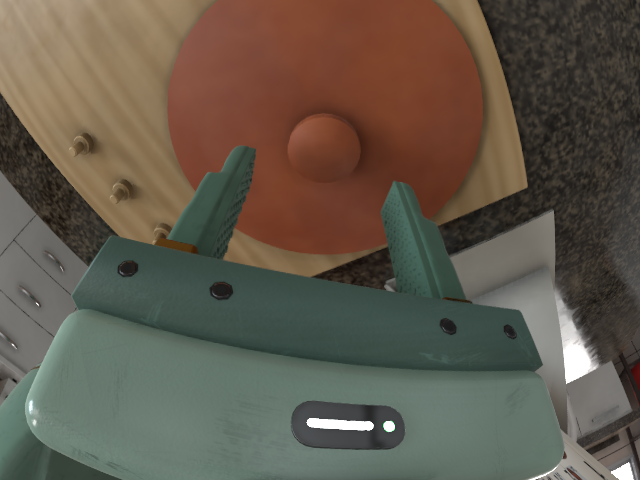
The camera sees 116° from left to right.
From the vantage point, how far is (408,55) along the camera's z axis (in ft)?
0.507

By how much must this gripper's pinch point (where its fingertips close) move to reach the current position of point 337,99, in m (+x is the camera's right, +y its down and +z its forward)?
(0.009, -0.053, 0.021)

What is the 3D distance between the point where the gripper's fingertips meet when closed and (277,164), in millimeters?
61

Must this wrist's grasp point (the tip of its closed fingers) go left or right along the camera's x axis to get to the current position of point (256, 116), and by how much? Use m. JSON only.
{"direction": "left", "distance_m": 0.040}

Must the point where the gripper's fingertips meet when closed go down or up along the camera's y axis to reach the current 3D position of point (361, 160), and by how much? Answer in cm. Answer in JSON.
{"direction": "up", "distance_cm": 2.2}

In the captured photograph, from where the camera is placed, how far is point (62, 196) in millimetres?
254

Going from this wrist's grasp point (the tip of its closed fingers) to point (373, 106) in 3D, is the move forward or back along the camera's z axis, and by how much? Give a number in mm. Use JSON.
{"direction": "forward", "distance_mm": 23}

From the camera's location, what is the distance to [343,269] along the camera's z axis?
0.308m

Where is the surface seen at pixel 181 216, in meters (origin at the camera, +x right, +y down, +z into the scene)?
(-0.043, -0.007, 0.091)

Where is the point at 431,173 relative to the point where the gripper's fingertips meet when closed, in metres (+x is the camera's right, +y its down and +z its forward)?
(0.076, -0.017, 0.054)

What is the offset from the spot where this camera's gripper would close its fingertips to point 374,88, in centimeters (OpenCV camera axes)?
(3.1, -5.9, 1.7)

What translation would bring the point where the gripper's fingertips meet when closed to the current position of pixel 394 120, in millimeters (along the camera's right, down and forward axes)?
(44, -44, 29)

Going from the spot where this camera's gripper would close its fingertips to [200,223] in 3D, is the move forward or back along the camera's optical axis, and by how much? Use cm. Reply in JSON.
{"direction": "back", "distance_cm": 6.0}

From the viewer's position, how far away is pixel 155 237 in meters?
0.253

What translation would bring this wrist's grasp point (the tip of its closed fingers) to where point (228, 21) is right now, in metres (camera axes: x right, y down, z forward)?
(-0.053, -0.097, -0.004)

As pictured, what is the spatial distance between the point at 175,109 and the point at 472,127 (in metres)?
0.198

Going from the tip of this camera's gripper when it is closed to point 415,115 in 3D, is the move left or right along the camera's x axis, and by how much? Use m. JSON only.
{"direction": "right", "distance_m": 0.058}

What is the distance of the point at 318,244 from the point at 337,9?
0.171 metres

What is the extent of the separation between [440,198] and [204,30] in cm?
19.8

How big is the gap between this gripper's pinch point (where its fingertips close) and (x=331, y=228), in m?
0.089
